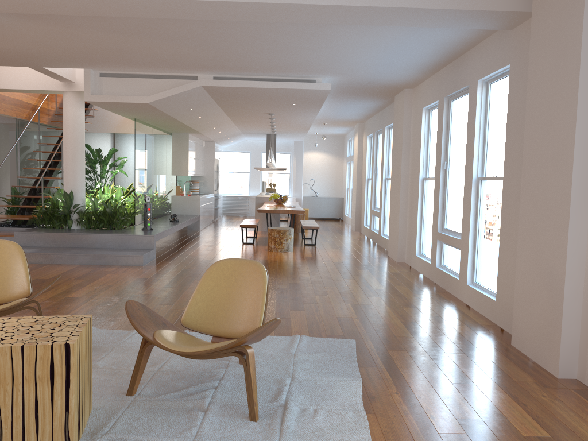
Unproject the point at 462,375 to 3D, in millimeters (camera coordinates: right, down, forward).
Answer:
(1117, 1029, 3375)

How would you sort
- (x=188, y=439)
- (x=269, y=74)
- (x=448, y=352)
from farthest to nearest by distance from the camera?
(x=269, y=74), (x=448, y=352), (x=188, y=439)

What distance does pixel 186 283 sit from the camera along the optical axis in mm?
6032

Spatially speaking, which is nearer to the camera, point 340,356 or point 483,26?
point 340,356

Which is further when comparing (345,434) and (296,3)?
(296,3)

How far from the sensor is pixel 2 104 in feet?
29.2

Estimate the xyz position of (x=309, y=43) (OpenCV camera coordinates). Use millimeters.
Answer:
(168, -1875, 5409)

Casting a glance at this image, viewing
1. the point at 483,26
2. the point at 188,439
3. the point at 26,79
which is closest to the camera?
the point at 188,439

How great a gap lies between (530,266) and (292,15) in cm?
274

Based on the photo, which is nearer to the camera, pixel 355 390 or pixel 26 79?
pixel 355 390

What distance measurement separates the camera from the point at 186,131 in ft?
37.4

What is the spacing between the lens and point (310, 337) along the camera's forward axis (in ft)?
13.4

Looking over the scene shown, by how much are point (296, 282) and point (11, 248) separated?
10.7ft

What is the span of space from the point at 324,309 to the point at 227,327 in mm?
2012

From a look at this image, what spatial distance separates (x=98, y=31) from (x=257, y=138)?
11.1 m

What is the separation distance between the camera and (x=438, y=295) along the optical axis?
19.0ft

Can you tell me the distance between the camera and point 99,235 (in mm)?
7687

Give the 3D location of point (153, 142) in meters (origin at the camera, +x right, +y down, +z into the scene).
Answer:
(-2.82, -1.57, 10.20)

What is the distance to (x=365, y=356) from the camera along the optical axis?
3.70 metres

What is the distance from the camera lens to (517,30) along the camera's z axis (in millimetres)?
4363

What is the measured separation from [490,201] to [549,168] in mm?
1507

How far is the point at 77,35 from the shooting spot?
5.31 m

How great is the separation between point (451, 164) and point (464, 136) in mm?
507
